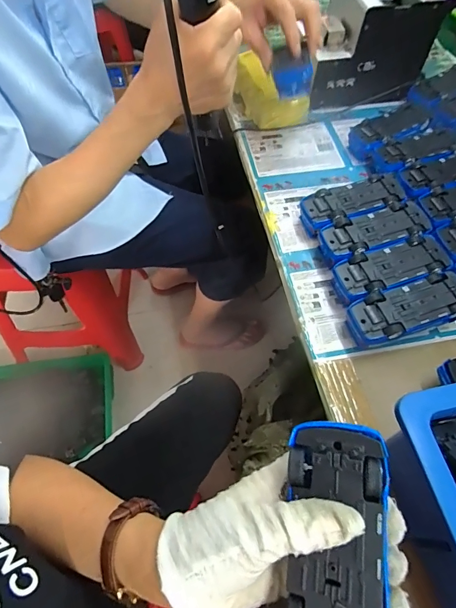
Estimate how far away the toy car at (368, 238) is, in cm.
46.7
